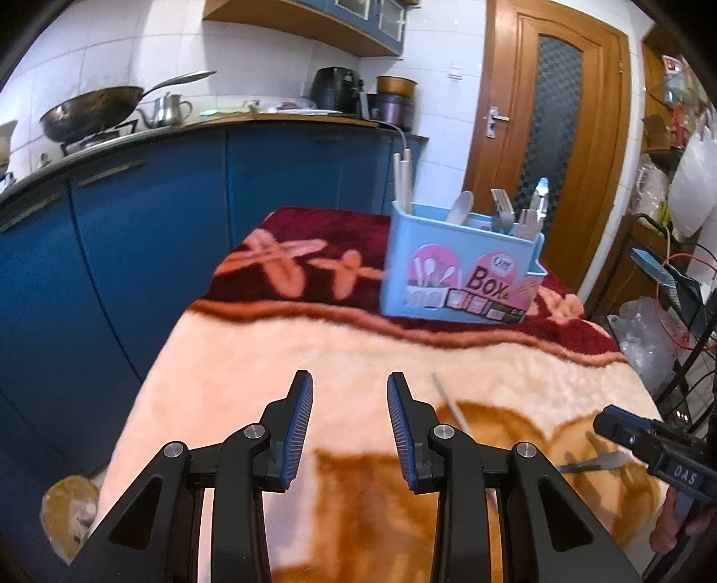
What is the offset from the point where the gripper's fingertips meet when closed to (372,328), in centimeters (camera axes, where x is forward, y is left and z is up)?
(13.2, -1.9, 1.4)

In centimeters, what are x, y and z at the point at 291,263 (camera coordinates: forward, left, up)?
(34.8, 7.8, 5.5)

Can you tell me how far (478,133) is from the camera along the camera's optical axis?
113.4 centimetres

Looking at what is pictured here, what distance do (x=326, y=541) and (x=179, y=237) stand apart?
0.645 meters

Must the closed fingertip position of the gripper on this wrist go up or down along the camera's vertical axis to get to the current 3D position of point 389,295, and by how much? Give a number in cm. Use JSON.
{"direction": "up", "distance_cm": 4.6}

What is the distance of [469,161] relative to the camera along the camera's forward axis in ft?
4.107

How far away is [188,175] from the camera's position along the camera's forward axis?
1.593 ft

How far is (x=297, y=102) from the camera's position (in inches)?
43.35

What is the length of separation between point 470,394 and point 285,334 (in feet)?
0.556

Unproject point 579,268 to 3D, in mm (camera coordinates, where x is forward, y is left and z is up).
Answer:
(1151, -1265, 216)

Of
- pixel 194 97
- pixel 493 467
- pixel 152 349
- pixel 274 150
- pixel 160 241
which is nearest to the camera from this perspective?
pixel 493 467

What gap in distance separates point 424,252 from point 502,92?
55.25 inches

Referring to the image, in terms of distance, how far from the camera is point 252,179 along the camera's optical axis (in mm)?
641

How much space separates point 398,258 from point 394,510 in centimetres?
21.0

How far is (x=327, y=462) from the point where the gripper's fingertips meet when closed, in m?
0.071

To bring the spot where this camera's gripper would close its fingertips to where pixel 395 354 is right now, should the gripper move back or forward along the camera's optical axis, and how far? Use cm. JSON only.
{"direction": "forward", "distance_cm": 10.6}

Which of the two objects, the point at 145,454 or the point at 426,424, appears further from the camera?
the point at 145,454

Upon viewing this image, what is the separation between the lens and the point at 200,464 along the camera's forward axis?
0.064 metres

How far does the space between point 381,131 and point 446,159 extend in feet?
1.840

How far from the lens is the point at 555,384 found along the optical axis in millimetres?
218

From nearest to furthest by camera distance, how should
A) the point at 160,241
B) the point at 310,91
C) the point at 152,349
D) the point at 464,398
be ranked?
the point at 464,398 < the point at 160,241 < the point at 152,349 < the point at 310,91

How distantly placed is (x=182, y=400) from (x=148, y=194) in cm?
49.1

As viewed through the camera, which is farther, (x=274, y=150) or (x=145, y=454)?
(x=274, y=150)

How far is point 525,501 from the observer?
0.045 metres

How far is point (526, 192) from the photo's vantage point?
115.3cm

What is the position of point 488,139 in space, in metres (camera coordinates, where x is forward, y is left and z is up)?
(1.098, -0.691, 0.851)

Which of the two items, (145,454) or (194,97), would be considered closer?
(145,454)
